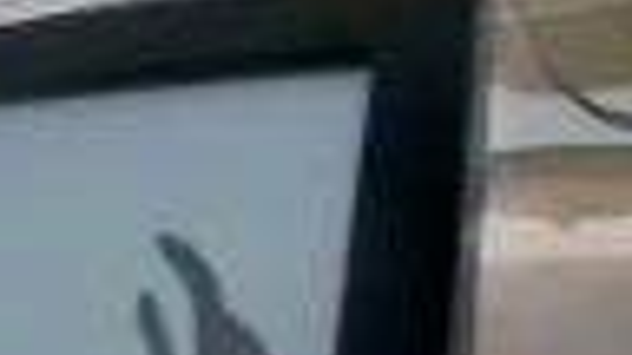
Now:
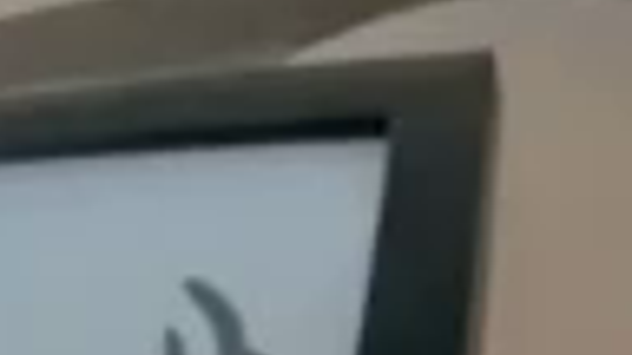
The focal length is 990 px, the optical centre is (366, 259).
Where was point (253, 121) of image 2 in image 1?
moved
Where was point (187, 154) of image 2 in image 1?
moved
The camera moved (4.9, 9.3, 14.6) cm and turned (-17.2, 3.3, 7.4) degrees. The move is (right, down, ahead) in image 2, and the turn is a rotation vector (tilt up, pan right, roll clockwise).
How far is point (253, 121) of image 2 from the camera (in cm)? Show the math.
Same point in image 1: it moved, so can't triangulate
Depth by eye ≈ 14.3 cm
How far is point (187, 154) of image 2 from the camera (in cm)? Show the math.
Same point in image 1: it moved, so can't triangulate
Depth by eye ≈ 14.4 cm
